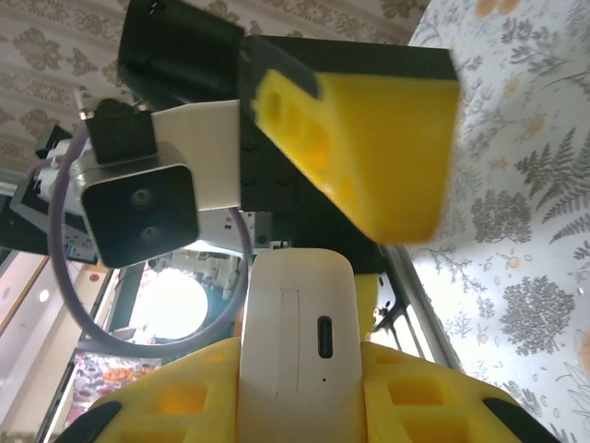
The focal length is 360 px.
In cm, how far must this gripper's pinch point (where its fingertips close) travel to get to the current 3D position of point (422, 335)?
33.6

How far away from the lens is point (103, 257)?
14.0 centimetres

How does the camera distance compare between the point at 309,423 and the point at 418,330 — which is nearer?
the point at 309,423

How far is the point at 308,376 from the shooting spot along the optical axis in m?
0.071

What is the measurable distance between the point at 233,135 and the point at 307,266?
0.092 m

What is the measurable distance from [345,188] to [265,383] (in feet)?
0.143

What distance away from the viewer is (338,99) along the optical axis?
0.072 m

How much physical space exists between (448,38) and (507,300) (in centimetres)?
34.8

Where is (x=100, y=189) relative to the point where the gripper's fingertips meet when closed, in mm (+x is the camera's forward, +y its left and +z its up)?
(31, 70, 47)

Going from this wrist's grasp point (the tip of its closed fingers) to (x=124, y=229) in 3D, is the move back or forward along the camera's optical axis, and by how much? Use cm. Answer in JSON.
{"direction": "forward", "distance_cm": 4.5}

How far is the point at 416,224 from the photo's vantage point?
78mm

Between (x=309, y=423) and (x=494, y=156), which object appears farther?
(x=494, y=156)

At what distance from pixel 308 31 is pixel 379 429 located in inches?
26.12

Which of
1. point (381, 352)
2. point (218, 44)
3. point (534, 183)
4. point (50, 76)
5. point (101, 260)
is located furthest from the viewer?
point (50, 76)

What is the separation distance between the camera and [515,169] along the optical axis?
322 millimetres

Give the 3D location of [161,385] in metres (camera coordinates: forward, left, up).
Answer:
(0.071, 0.027, -0.032)

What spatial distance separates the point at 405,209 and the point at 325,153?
22 millimetres

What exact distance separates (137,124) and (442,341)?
1.129 ft

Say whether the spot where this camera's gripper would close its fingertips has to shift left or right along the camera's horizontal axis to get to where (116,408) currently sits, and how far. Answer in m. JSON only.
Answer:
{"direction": "left", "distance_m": 0.033}

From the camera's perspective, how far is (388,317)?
451 millimetres

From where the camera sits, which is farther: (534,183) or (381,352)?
(534,183)

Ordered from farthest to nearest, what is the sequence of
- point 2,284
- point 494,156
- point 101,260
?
point 2,284, point 494,156, point 101,260

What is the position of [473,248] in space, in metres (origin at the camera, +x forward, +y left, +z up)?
(0.348, -0.171, -0.027)

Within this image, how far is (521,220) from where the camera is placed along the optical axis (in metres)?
0.305

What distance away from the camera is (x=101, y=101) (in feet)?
0.446

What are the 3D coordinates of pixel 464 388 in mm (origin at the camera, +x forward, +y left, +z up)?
(69, -32, -32)

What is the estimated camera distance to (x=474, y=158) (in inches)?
14.70
